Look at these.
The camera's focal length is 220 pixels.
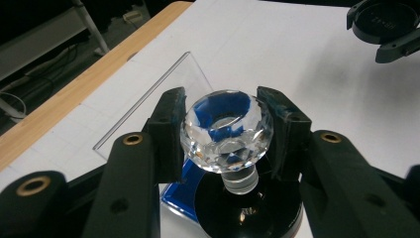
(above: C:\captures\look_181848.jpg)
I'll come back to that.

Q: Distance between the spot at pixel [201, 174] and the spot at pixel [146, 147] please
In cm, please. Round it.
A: The distance is about 16 cm.
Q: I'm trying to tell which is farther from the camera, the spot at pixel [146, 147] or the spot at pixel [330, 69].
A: Probably the spot at pixel [330, 69].
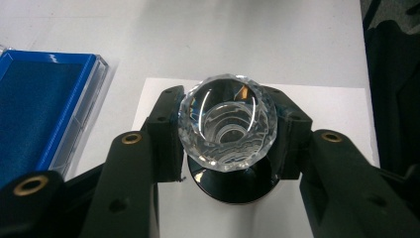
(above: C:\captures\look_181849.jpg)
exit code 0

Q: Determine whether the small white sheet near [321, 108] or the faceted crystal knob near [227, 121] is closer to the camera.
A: The faceted crystal knob sits closer.
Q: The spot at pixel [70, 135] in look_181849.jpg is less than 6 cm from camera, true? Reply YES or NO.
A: NO
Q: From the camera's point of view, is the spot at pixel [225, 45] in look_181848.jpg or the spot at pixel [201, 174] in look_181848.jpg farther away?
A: The spot at pixel [225, 45] in look_181848.jpg is the more distant one.
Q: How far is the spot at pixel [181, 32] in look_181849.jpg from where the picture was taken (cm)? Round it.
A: I'd say 18 cm.
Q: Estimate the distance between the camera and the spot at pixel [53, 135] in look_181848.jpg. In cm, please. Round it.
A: About 31 cm.
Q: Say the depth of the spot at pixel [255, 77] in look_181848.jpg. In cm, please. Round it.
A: It's about 33 cm away.
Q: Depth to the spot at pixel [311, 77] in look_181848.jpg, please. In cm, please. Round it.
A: About 32 cm.
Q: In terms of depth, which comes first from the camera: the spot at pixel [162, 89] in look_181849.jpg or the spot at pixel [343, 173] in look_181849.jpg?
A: The spot at pixel [343, 173] in look_181849.jpg is nearer the lens.
